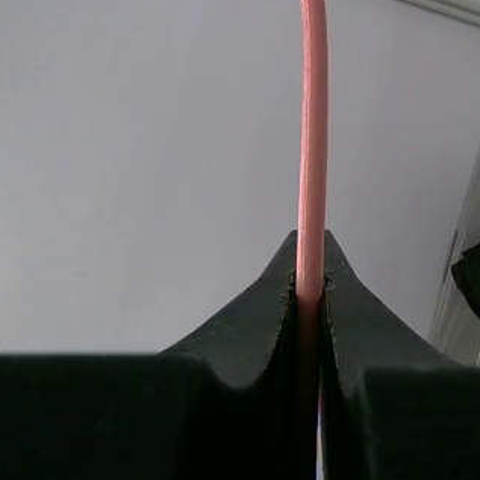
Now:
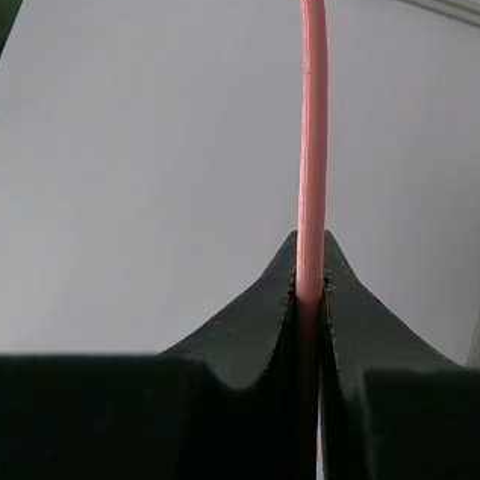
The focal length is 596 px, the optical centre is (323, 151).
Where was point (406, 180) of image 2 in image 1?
[362, 168]
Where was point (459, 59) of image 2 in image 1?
[414, 45]
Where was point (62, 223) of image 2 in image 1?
[10, 221]
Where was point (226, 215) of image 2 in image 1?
[180, 208]
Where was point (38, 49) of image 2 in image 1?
out of view
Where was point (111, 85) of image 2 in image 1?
[57, 78]
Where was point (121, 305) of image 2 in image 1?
[74, 302]
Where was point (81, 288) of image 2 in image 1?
[31, 287]
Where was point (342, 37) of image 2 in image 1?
[295, 24]
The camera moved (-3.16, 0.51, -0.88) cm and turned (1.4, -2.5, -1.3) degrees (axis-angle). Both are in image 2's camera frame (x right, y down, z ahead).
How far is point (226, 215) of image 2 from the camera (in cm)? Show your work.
Same point in image 1: (180, 208)
Lens distortion: small
Without the rotation = (180, 208) rotated by (-1.4, 2.5, 1.3) degrees = (205, 219)
Disparity in x = 205 − 226 = -21 px
Pixels from centre = 205 − 323 = -118 px
Depth = (focal length × move right − pixels from centre × move ahead) / disparity = (596 × (-3.16) − (-118) × (-0.88)) / (-21) = (-1883.36 − 103.84) / (-21) = -1987.2 / (-21) = 94.6 cm
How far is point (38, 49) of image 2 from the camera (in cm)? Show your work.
Same point in image 1: out of view, so can't triangulate
Depth by eye ≈ 90.8 cm
